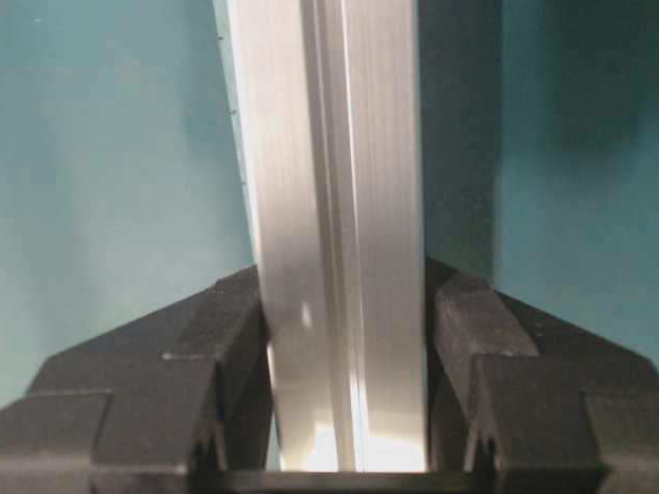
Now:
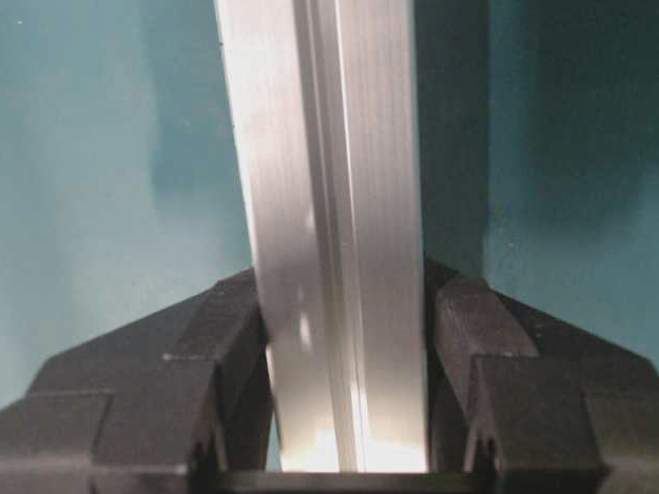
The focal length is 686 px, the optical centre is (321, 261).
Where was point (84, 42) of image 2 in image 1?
[107, 37]
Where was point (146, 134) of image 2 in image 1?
[161, 120]
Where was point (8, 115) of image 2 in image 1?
[38, 103]
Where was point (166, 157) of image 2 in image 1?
[179, 141]
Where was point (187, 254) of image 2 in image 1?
[198, 228]
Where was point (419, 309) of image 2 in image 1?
moved
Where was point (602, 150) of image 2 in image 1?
[571, 133]
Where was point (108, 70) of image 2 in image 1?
[127, 62]
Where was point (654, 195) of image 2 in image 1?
[617, 174]
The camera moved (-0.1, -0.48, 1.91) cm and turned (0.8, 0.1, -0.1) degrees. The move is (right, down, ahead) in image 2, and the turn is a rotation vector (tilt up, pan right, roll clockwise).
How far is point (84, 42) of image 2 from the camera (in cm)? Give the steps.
Match in image 1: (107, 37)
Lens distortion: small
Without the rotation = (107, 37) rotated by (-0.8, -0.1, 0.1) degrees = (107, 47)
Disparity in x = 107 - 84 = 23 px
Pixels from centre = 107 - 321 = -214 px
Depth = (focal length * move right - pixels from centre * move ahead) / disparity = (686 * (-0.1) - (-214) * 1.91) / 23 = (-68.6 - (-408.74)) / 23 = 340.14 / 23 = 14.8 cm
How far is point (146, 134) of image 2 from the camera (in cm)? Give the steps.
Match in image 1: (161, 120)
Lens distortion: small
Without the rotation = (161, 120) rotated by (-0.8, -0.1, 0.1) degrees = (160, 130)
Disparity in x = 160 - 146 = 14 px
Pixels from centre = 160 - 321 = -161 px
Depth = (focal length * move right - pixels from centre * move ahead) / disparity = (686 * (-0.1) - (-161) * 1.91) / 14 = (-68.6 - (-307.51)) / 14 = 238.91 / 14 = 17.1 cm
